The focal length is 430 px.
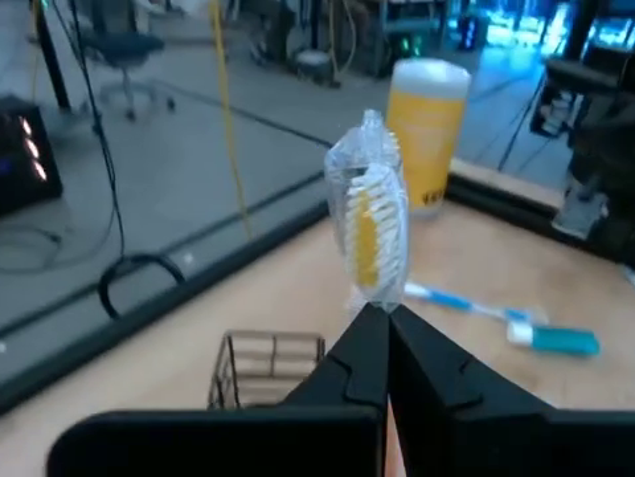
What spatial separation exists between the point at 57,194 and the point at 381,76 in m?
3.646

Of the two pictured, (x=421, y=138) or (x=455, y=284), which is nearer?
(x=455, y=284)

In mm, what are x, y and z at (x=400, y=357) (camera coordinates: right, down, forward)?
(16, 24, 84)

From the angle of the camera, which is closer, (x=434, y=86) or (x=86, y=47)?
(x=434, y=86)

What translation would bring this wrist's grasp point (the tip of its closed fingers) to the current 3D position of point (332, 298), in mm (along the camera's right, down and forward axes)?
(1, 50, 392)

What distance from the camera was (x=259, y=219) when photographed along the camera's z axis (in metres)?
2.257

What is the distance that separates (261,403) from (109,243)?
1.864 m

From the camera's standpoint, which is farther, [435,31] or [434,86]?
[435,31]

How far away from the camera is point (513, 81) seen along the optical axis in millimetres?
4640

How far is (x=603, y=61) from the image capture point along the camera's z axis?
0.980 meters

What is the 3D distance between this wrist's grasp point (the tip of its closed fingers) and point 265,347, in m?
0.346

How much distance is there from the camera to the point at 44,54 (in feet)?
9.032

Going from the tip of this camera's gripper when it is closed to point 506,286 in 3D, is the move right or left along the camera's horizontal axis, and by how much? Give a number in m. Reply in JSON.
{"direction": "right", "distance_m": 0.224}

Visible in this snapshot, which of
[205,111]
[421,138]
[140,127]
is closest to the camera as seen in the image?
[421,138]

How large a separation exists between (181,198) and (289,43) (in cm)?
335.3

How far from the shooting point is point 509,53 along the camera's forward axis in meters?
4.752

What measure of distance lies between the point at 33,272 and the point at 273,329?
1.760 metres

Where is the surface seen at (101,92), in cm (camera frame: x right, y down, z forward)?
(-171.0, -115.8, 349.2)

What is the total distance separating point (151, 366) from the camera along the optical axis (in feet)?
1.352

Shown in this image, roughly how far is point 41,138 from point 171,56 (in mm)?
3223

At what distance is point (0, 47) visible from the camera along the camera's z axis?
3.038 m

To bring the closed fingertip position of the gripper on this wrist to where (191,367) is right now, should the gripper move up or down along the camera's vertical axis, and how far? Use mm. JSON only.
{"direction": "down", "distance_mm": 102}

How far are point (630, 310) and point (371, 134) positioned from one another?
1.830ft

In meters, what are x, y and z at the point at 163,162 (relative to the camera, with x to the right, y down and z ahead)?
(-0.968, -0.479, 2.763)

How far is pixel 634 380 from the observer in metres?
0.413

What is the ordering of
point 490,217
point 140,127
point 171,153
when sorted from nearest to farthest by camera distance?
point 490,217
point 171,153
point 140,127

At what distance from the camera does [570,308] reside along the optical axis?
50.3 centimetres
